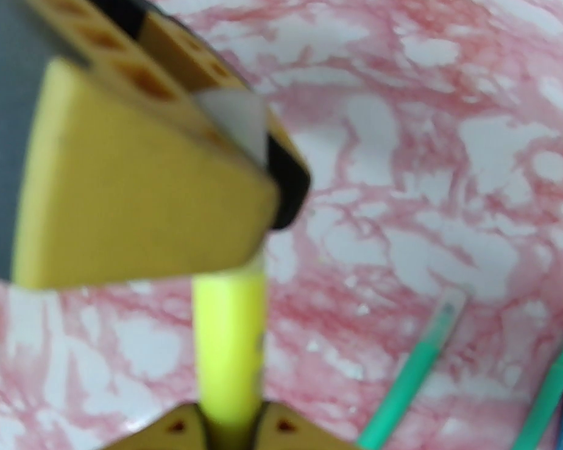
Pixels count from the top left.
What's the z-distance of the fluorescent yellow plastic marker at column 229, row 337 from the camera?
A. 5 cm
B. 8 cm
B
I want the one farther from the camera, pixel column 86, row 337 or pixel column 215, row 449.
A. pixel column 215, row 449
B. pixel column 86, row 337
B
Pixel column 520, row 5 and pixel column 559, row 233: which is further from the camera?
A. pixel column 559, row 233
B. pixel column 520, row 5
B
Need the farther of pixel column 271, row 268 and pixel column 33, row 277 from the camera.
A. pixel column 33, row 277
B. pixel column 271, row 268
B
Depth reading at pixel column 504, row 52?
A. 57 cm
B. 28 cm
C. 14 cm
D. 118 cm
B
